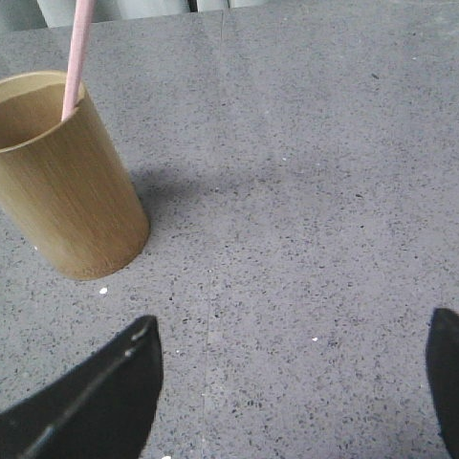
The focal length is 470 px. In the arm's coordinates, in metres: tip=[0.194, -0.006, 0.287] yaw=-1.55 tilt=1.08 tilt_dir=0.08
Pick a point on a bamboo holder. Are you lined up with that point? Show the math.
Bamboo holder: pixel (59, 177)
Where the gripper would land, going straight down: below the image
Gap right in the image ≈ -0.151 m
Gap up in the image ≈ 0.151 m
Image right, in the arm's axes = (cos(yaw), sin(yaw)) = (cos(-1.55), sin(-1.55)) = (0.021, -1.000)
Image up, in the arm's axes = (-sin(yaw), cos(yaw)) = (1.000, 0.021)
Move = gap right × image right + gap up × image up = -0.151 × (0.021, -1.000) + 0.151 × (1.000, 0.021) = (0.148, 0.154) m
New position = tip + move = (0.194, -0.006) + (0.148, 0.154) = (0.342, 0.148) m
Distance to move = √(0.148² + 0.154²) = 0.214 m
Lined up (within 0.02 m)? 0.214 ≥ 0.02, so no
